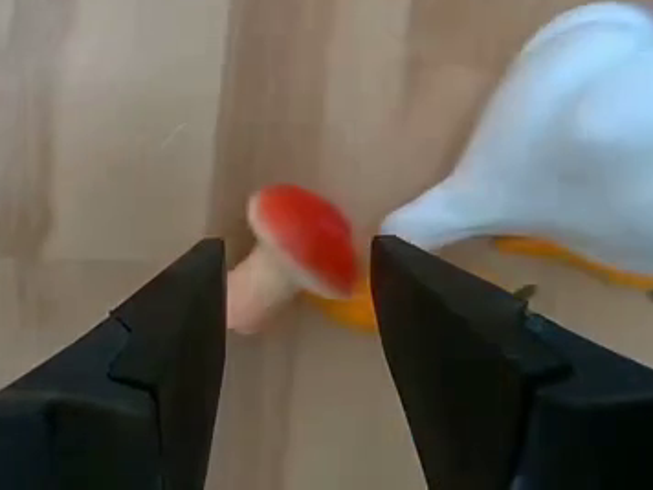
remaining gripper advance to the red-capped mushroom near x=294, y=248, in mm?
12 millimetres along the approach axis.
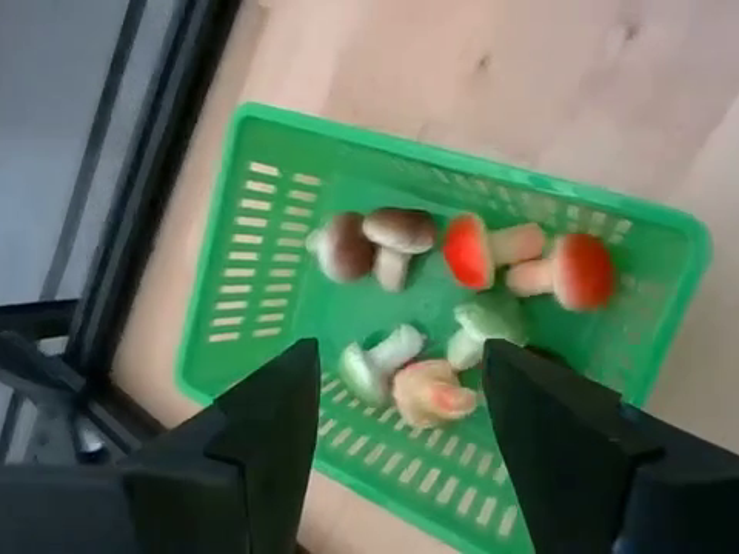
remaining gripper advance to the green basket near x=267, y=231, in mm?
103 millimetres along the approach axis.
